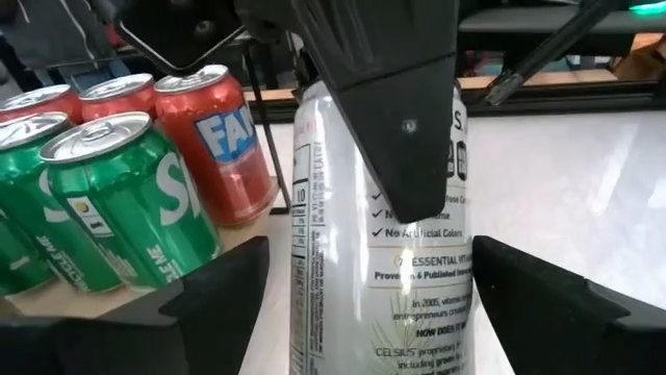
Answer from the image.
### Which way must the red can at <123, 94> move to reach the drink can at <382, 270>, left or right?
right

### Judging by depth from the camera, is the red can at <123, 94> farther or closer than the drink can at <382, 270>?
farther

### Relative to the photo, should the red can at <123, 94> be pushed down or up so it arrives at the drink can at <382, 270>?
down

